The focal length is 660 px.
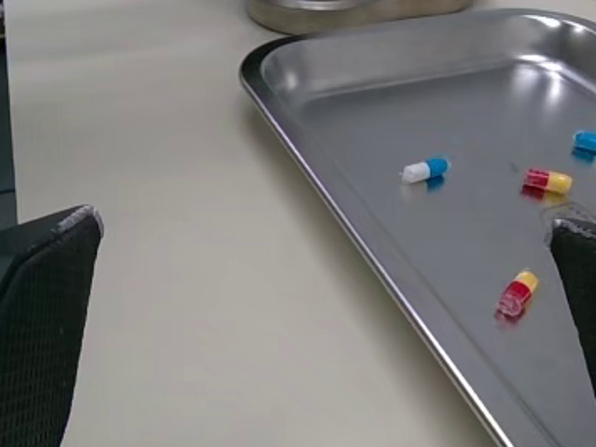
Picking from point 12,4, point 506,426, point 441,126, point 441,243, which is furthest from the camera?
point 12,4

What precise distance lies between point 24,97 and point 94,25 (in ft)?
0.304

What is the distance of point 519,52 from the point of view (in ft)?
1.206

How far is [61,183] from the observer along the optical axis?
27.0 centimetres

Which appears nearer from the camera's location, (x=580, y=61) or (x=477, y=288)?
(x=477, y=288)

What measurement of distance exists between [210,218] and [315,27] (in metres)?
0.183

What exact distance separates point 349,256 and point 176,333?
0.069m

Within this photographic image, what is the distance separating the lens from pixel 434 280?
23.0cm

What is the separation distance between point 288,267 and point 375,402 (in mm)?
62

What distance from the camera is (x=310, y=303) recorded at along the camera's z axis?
0.719 ft

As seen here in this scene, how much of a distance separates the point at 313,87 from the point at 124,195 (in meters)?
0.119

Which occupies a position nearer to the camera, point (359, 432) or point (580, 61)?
point (359, 432)

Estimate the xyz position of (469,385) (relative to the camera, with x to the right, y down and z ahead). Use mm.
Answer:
(43, 41, 169)

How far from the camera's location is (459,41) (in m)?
0.358

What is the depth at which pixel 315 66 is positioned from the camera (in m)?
0.333

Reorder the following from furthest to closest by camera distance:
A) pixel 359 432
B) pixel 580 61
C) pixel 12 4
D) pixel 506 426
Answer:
pixel 12 4
pixel 580 61
pixel 359 432
pixel 506 426

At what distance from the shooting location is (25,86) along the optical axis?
1.115 ft

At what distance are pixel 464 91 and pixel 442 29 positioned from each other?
0.130 feet

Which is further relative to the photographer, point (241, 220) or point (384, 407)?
point (241, 220)

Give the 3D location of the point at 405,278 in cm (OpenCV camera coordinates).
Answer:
(3.2, 1.7, 20.1)

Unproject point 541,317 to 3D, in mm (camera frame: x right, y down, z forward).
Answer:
(80, 31, 218)

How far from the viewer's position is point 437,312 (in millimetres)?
190

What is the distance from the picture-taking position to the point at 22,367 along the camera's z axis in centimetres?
7.1
